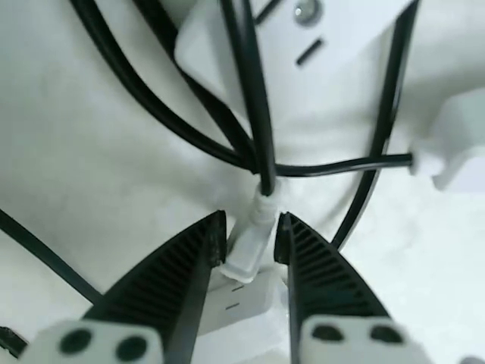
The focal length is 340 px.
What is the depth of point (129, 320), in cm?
8.3
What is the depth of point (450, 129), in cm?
9.4
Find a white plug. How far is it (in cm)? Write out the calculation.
Location: (450, 155)
Opposite edges: (447, 100), (447, 190)
Span in the image = 190 - 100 = 90 px
Actual span ≈ 2.6 cm
Depth = focal length · actual span / span in the image = 340 · 2.6 / 90 = 9.8 cm
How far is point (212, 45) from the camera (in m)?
0.07
